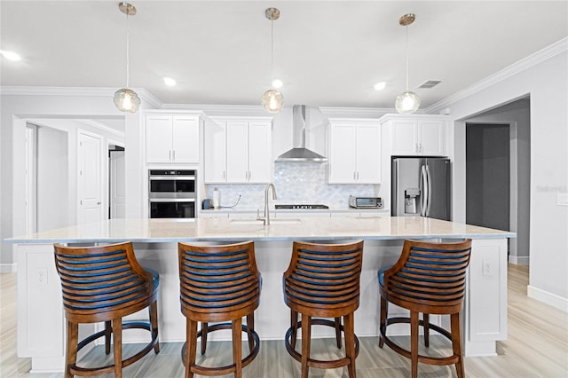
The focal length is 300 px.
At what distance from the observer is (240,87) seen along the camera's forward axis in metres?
4.23

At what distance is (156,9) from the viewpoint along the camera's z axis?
2.41 m

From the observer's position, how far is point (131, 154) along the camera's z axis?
173 inches

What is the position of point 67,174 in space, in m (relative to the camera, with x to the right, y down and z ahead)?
(-3.96, -0.27, 5.49)

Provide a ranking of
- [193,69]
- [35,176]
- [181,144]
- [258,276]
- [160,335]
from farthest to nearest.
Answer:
[35,176] > [181,144] > [193,69] > [160,335] > [258,276]

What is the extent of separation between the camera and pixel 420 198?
4.64 m

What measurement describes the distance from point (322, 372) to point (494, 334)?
131cm

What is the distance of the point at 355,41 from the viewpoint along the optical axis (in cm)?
292

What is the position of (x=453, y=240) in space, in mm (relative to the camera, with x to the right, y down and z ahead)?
(1253, 378, 2221)

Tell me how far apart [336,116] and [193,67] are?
108 inches

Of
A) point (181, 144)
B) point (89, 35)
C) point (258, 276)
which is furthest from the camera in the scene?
point (181, 144)

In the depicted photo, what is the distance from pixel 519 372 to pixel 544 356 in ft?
1.33

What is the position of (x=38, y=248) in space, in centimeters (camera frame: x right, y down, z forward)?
(-162, 40, 198)

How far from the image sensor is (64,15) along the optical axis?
8.18 ft

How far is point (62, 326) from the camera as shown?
1994mm

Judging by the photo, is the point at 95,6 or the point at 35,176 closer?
the point at 95,6

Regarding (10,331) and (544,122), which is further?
(544,122)

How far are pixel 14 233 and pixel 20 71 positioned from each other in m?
2.35

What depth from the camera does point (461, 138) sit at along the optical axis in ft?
15.7

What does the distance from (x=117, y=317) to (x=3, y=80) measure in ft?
13.7

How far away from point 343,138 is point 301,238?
340cm

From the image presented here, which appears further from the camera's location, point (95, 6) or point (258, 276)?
point (95, 6)

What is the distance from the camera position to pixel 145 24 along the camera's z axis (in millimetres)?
2619
